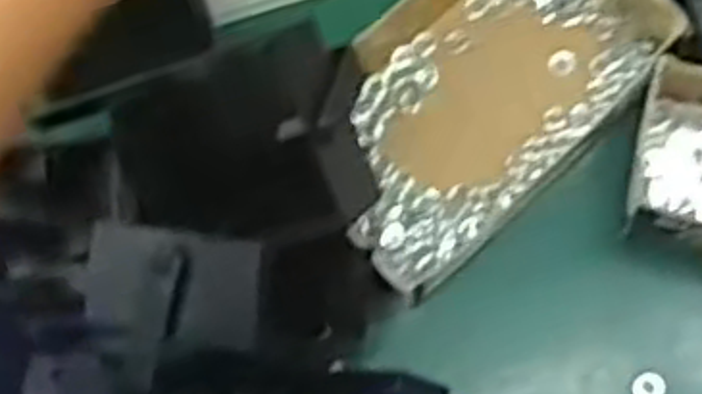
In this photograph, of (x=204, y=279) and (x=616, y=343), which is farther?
(x=616, y=343)

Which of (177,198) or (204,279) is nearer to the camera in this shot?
(204,279)

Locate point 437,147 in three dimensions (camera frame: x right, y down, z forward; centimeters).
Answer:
(4.0, -2.3, 53.5)

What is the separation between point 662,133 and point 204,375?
23.5 cm

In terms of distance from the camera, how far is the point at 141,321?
1.433 ft

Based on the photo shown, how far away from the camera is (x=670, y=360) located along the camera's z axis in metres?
0.50

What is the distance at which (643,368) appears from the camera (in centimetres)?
49.8

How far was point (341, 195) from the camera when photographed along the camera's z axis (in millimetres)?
452

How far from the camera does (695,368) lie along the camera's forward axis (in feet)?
1.64

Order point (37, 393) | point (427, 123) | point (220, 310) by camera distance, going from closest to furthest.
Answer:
point (220, 310) → point (37, 393) → point (427, 123)

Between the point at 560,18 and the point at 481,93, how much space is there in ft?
0.17

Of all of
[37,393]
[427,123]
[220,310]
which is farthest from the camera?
[427,123]

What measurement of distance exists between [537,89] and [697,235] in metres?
0.11

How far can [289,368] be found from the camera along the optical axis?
49.2 cm

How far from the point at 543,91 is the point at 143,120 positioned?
18.6 centimetres

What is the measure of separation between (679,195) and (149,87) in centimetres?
23.7

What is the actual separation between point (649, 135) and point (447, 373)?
5.69 inches

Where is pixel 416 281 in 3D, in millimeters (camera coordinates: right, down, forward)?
(28, 36, 490)

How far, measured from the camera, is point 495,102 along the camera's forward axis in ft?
1.77

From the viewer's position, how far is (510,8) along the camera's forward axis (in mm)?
554

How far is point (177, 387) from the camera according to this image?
18.77 inches

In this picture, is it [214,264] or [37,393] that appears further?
[37,393]

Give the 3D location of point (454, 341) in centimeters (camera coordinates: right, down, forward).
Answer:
(4.7, 6.5, 51.4)
